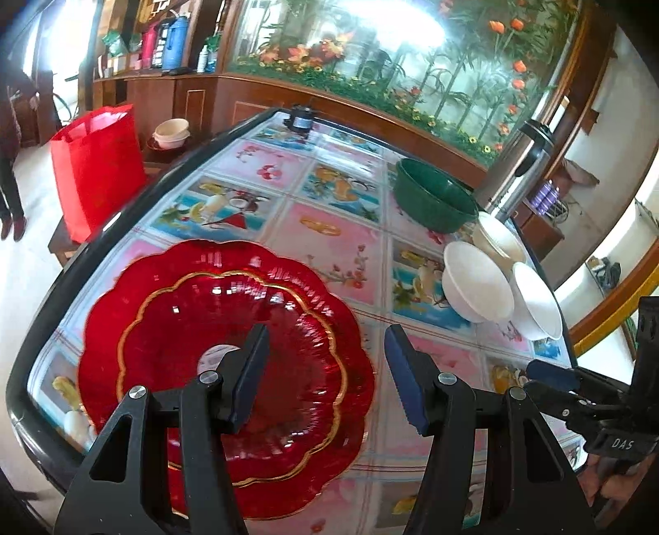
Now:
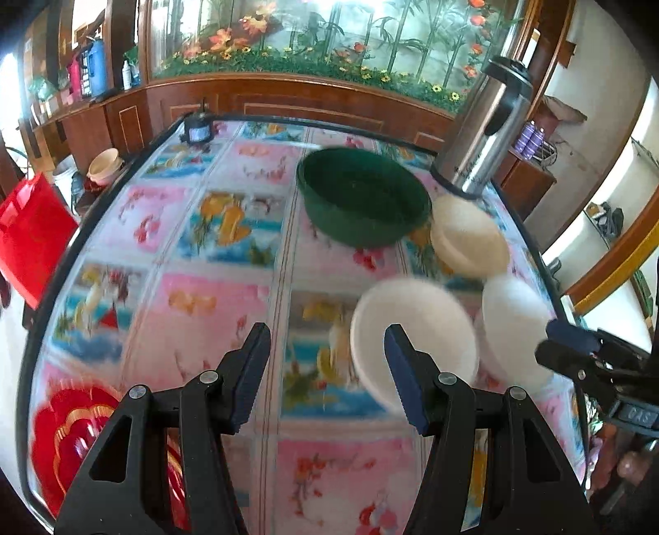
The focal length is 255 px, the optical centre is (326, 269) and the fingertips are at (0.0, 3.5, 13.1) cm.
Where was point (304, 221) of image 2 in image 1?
[392, 203]
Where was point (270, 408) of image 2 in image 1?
[385, 305]
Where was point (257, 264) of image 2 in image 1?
[367, 218]
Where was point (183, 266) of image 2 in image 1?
[310, 203]
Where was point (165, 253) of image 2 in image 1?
[292, 191]
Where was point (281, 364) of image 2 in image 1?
[391, 279]
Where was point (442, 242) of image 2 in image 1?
[484, 237]
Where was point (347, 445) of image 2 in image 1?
[436, 344]
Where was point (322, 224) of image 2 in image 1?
[408, 206]
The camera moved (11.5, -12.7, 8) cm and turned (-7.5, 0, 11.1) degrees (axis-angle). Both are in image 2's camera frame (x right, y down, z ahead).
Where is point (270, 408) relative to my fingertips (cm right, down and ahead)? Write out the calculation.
Match in image 1: (385, 305)
Lens distortion: too large to triangulate
Estimated depth ≈ 18.9 cm
Right of the camera ≈ -4.7 cm
Down from the camera ≈ 11.8 cm
Offset = (right, down, depth) − fingertips = (-4.7, 11.8, 18.9) − (0.0, 3.5, 13.1) = (-4.7, 8.3, 5.8) cm
Between the fingers? no
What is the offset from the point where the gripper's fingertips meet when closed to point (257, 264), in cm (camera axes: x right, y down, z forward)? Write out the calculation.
Match in image 1: (367, 218)
Lens distortion: small
Corrected for the turn = (367, 218) rotated by (7.5, 0, -11.1) degrees = (354, 175)
Shift in x = 354 − 257 = 97 px
Pixels from centre = 354 − 326 = 28 px
Depth = (focal length × move right − pixels from centre × move ahead) ÷ shift = (255 × 11.5 − 28 × 8) ÷ 97 = (2932.5 − 224) ÷ 97 = 2708.5 ÷ 97 = 27.9 cm
Right of the camera ≈ -7.8 cm
Down from the camera ≈ -0.5 cm
Offset = (right, down, depth) − fingertips = (-7.8, -0.5, 27.9) − (0.0, 3.5, 13.1) = (-7.8, -4.0, 14.8) cm
Between the fingers? no
